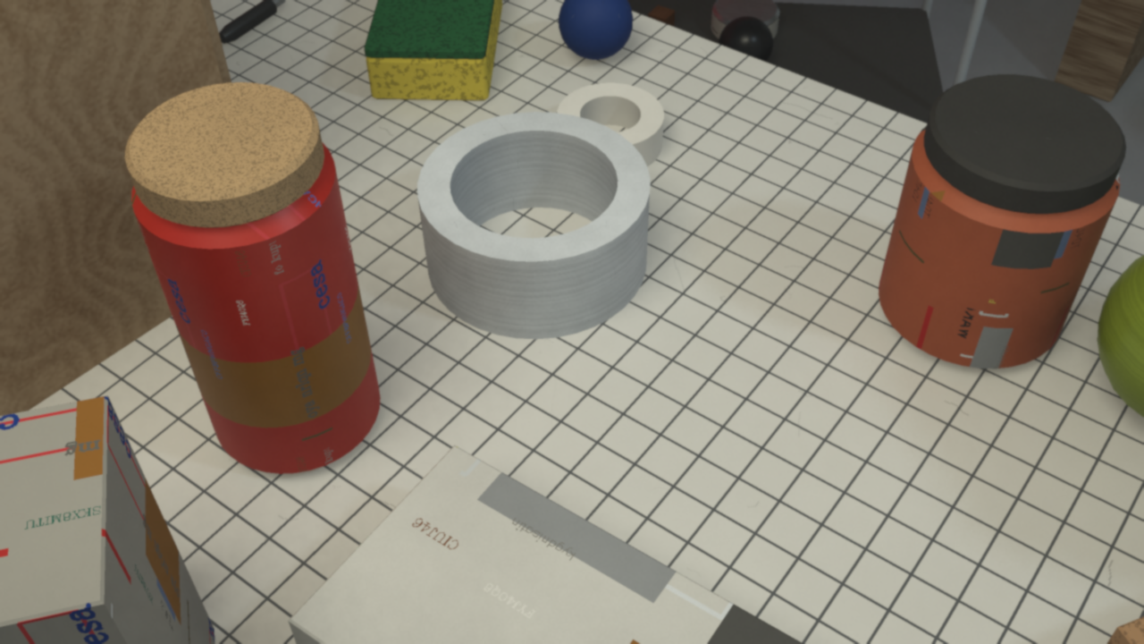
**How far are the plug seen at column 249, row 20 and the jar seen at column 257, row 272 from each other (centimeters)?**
About 35.8 cm.

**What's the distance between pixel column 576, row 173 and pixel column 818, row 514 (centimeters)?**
About 20.6 cm.

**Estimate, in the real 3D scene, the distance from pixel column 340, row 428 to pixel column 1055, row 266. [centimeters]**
About 29.1 cm.

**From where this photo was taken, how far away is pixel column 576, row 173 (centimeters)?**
About 57.2 cm.

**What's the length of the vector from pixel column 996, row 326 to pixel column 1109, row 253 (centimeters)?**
About 11.7 cm.

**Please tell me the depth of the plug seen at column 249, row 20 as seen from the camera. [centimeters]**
About 70.2 cm.

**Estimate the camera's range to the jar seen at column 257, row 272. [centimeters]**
About 39.5 cm.

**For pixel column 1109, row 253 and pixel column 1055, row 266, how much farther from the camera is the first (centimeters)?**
About 9.9 cm.

